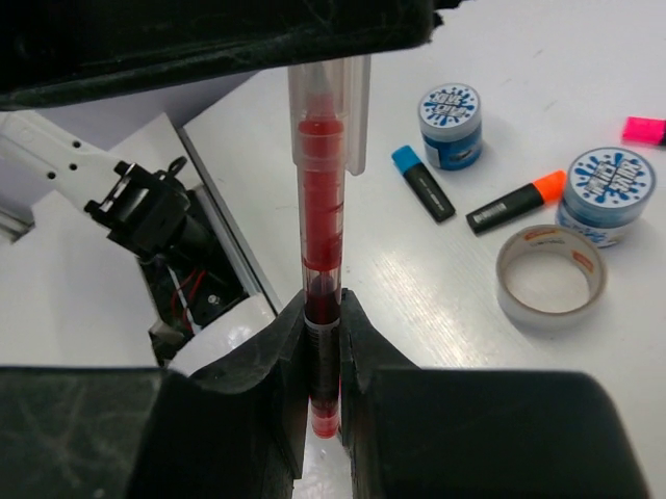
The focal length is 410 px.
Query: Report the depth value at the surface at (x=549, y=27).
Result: approximately 20.2 inches
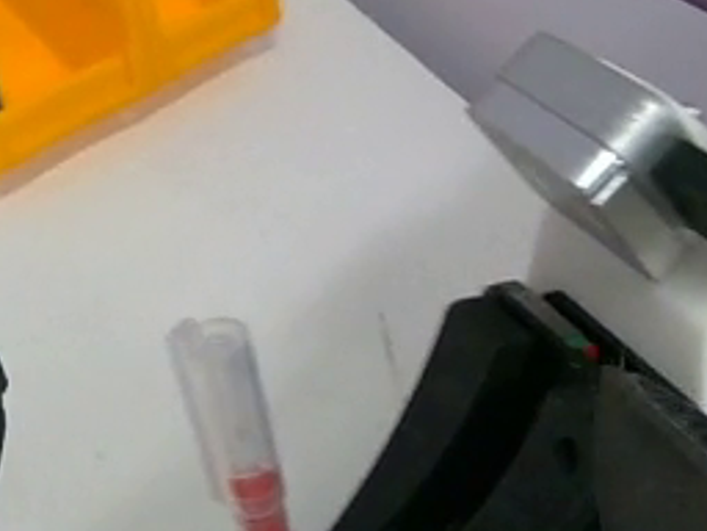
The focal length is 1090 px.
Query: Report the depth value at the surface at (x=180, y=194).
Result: approximately 23.7 inches
